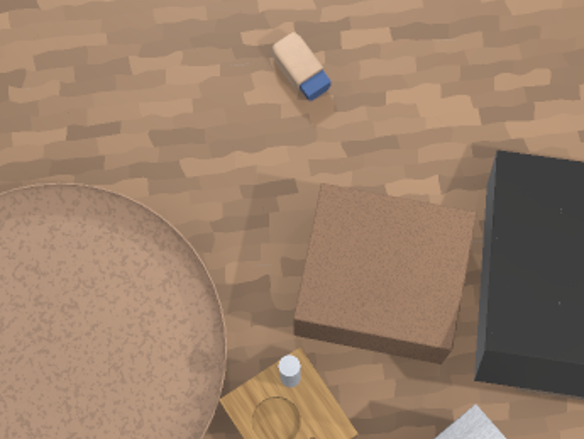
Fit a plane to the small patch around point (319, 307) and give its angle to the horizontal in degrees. 0
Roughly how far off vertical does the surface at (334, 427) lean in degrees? 90
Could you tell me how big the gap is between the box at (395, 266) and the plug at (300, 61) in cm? 8.8
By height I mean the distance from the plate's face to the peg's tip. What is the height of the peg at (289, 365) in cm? 5.9
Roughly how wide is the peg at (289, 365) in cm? 1.5
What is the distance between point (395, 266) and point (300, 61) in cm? 19.8
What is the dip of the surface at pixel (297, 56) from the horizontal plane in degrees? 0
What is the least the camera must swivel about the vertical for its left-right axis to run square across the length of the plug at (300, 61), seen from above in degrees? 32
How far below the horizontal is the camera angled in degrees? 74
